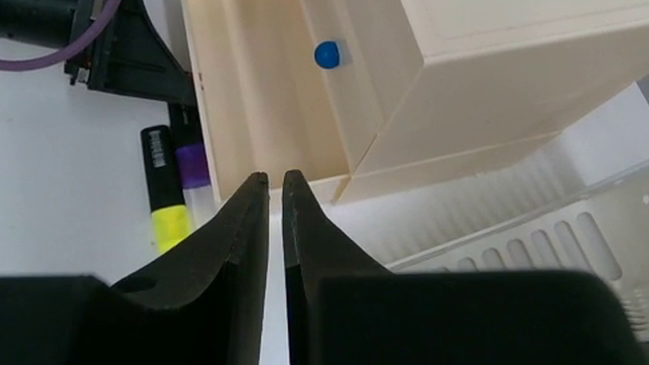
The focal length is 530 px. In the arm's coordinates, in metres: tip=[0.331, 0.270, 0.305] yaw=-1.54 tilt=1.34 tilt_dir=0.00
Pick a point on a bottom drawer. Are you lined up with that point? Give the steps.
Bottom drawer: at (264, 108)
Where the gripper would land, going straight down: (277, 183)
Error right in the picture ≈ 0.012 m, after correcting for the viewing angle (in raw pixels, the point is left of the landing spot)
Error up in the picture ≈ 0.166 m
Picture right, in the arm's axes = (cos(yaw), sin(yaw)) = (cos(-1.54), sin(-1.54)) = (0.031, -1.000)
Picture up, in the arm's axes = (-sin(yaw), cos(yaw)) = (1.000, 0.031)
Move = error right × picture right + error up × picture up = 0.012 × (0.031, -1.000) + 0.166 × (1.000, 0.031) = (0.166, -0.007) m
Goal = tip + move = (0.331, 0.270) + (0.166, -0.007) = (0.497, 0.263) m
Distance to move = √(0.166² + (-0.007)²) = 0.166 m
Lined up (within 0.02 m)? 0.166 ≥ 0.02, so no
